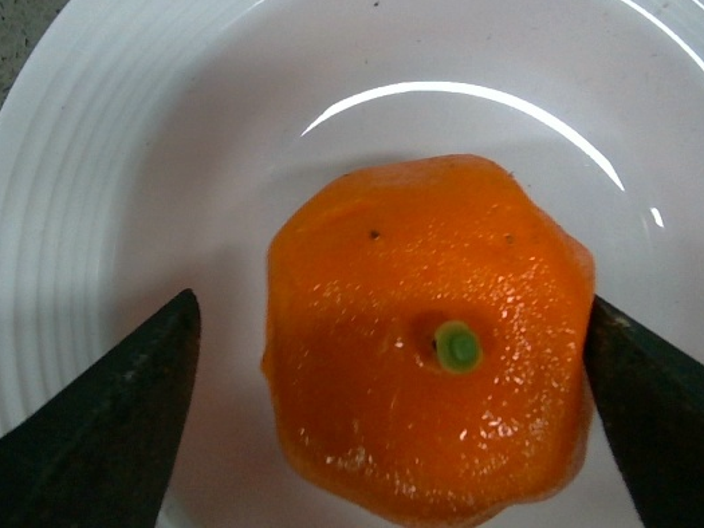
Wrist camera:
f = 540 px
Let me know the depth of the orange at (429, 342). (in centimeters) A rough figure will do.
Measured from the camera, the orange at (429, 342) is 9 centimeters away.
